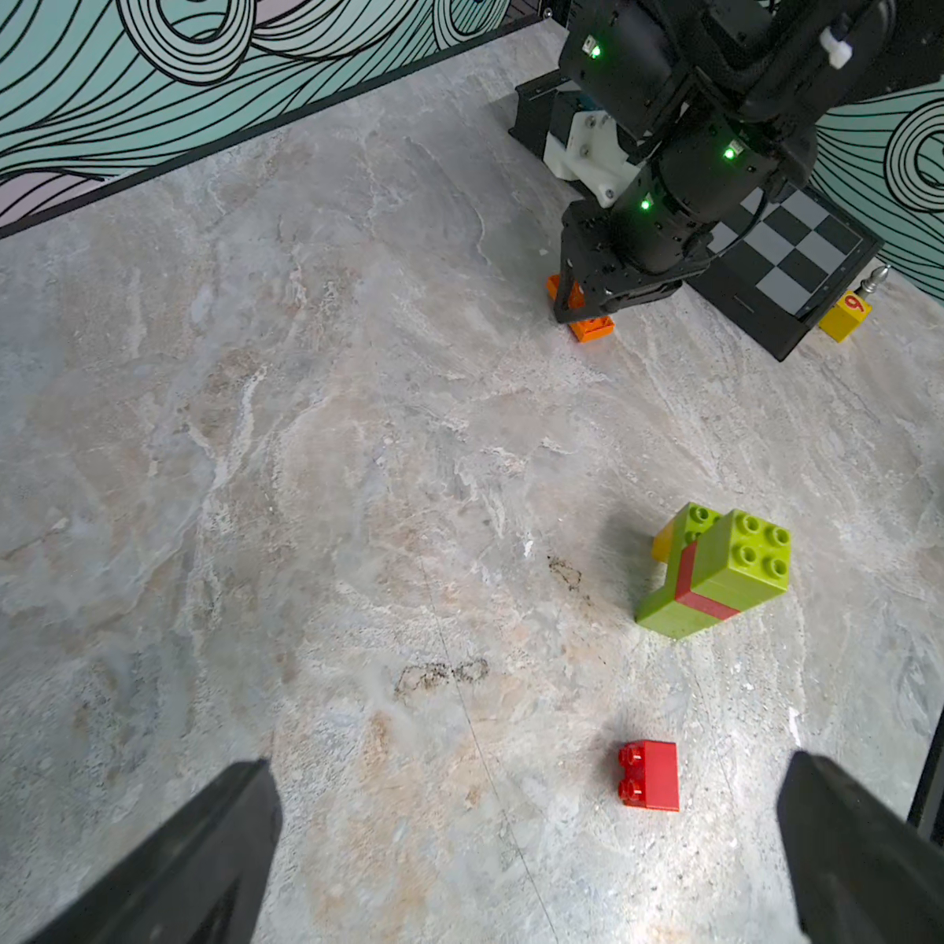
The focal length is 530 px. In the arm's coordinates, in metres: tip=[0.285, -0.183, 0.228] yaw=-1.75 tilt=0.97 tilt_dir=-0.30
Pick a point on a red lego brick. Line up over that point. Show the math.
Red lego brick: pixel (648, 758)
Where the gripper would land: (454, 783)
Gap right in the image ≈ 0.103 m
Gap up in the image ≈ 0.010 m
Image right, in the arm's axes = (cos(yaw), sin(yaw)) = (cos(-1.75), sin(-1.75)) = (-0.178, -0.984)
Image up, in the arm's axes = (-sin(yaw), cos(yaw)) = (0.984, -0.178)
Move = gap right · image right + gap up · image up = 0.103 · (-0.178, -0.984) + 0.010 · (0.984, -0.178) = (-0.008, -0.103) m
New position = tip + move = (0.285, -0.183) + (-0.008, -0.103) = (0.277, -0.286) m
Distance to move = √((-0.008)² + (-0.103)²) = 0.103 m
Already lined up (within 0.02 m)? 0.103 ≥ 0.02, so no
